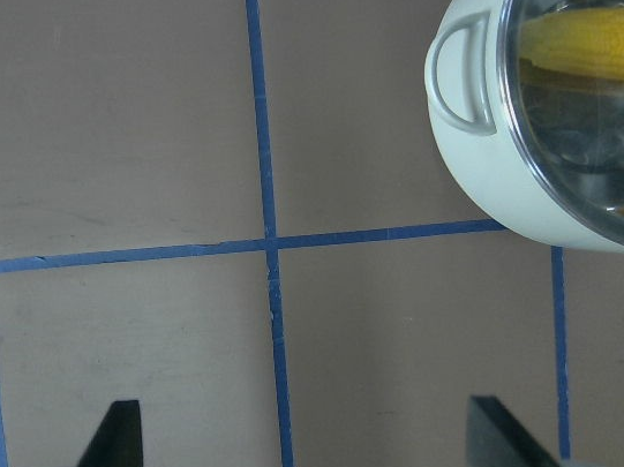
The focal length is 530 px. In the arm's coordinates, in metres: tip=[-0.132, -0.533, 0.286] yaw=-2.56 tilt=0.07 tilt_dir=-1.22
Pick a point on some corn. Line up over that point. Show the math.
Corn: pixel (576, 40)
Going straight down, the gripper lands at: (267, 274)
Error right in the picture ≈ 0.202 m
Error up in the picture ≈ 0.167 m
Picture right, in the arm's axes = (cos(yaw), sin(yaw)) = (cos(-2.56), sin(-2.56)) = (-0.836, -0.549)
Picture up, in the arm's axes = (-sin(yaw), cos(yaw)) = (0.549, -0.836)
Move = error right × picture right + error up × picture up = 0.202 × (-0.836, -0.549) + 0.167 × (0.549, -0.836) = (-0.077, -0.251) m
Target = tip + move = (-0.132, -0.533) + (-0.077, -0.251) = (-0.209, -0.784) m
Length of the move = √((-0.077)² + (-0.251)²) = 0.263 m
Lined up before moving (within 0.02 m)? 0.263 ≥ 0.02, so no
